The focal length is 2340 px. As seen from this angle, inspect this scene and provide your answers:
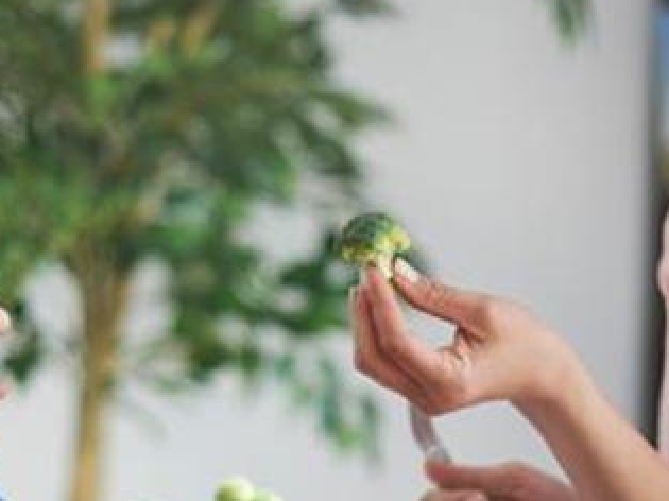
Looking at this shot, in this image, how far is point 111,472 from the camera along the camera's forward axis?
12.2ft

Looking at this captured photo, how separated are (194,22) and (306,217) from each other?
40 centimetres

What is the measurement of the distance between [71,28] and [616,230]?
1010 mm

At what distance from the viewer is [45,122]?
339cm

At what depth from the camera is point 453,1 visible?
3.77 metres

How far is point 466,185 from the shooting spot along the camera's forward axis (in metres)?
3.80

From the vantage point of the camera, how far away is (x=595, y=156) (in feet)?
12.7

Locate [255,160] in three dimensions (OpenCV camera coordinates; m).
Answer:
(-0.11, -0.13, 3.39)

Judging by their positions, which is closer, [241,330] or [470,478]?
[470,478]

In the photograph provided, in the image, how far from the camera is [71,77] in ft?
11.1

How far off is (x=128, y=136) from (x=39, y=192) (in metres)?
0.18

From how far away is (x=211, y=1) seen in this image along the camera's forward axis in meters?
3.47

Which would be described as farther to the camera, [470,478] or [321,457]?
[321,457]

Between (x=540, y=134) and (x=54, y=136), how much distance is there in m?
0.88

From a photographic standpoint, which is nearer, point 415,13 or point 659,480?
point 659,480

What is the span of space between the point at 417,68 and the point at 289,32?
34cm

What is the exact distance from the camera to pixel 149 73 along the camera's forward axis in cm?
335

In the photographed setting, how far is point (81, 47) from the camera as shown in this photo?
343cm

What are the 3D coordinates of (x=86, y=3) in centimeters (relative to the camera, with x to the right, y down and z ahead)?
(-37, -37, 344)

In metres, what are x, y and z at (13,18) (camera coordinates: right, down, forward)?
(-0.46, -0.34, 3.37)

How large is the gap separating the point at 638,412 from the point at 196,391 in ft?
2.49
